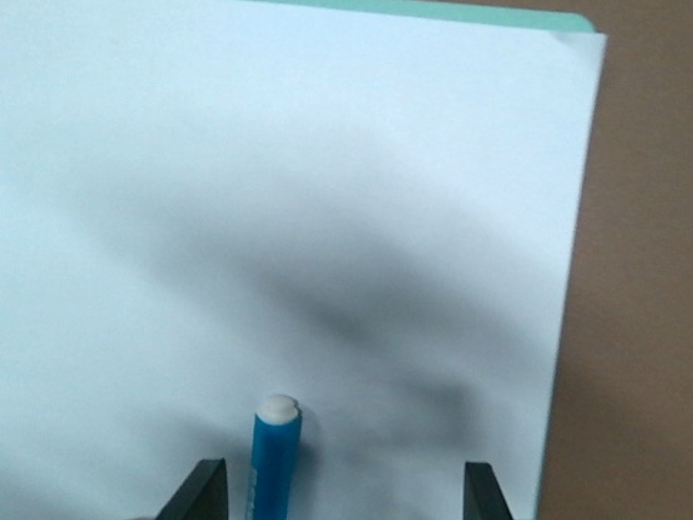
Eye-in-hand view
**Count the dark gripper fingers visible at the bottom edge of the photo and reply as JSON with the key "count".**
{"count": 2}

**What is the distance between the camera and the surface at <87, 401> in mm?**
216 mm

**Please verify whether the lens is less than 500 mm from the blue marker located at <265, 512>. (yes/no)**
yes

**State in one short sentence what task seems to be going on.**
The gripper seems to be picking up or placing a marker on a white surface.

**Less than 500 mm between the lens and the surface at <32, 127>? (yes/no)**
yes

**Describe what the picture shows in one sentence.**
A blue marker-like object with a whitish end lies between two dark gripper fingers over a white sheet-like surface, with a green edge behind it and a brown surface to the right.

